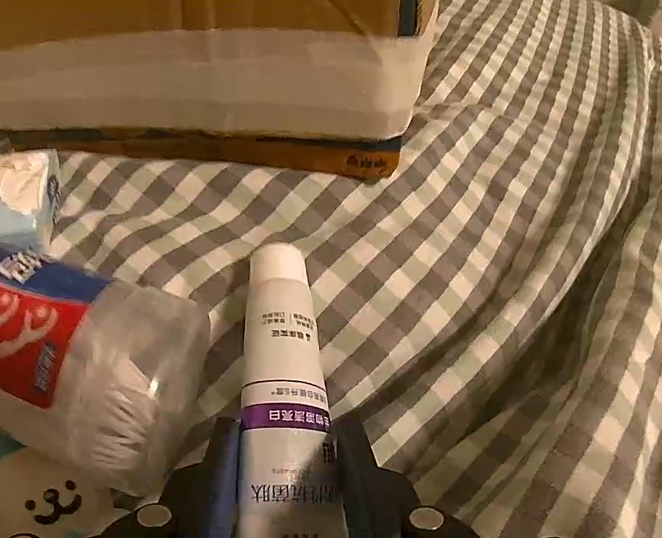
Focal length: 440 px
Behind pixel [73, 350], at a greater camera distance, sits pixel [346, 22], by 4cm.
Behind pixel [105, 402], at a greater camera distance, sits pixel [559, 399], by 4cm.
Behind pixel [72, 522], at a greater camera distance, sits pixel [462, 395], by 4cm.
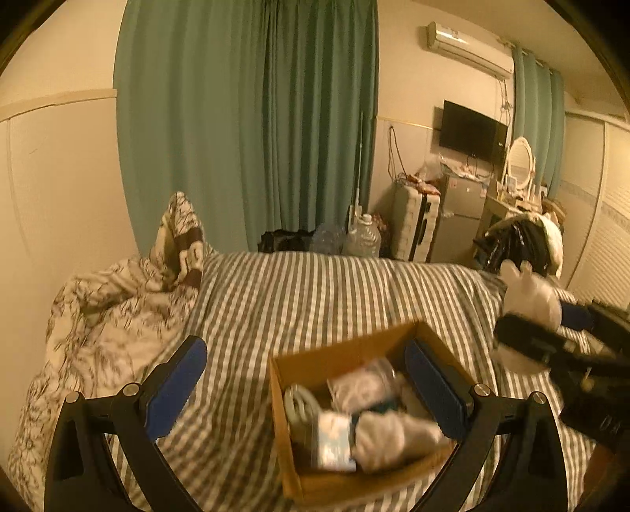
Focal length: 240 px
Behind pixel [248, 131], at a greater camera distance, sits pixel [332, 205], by 73cm.
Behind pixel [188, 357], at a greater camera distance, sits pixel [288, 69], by 146cm.
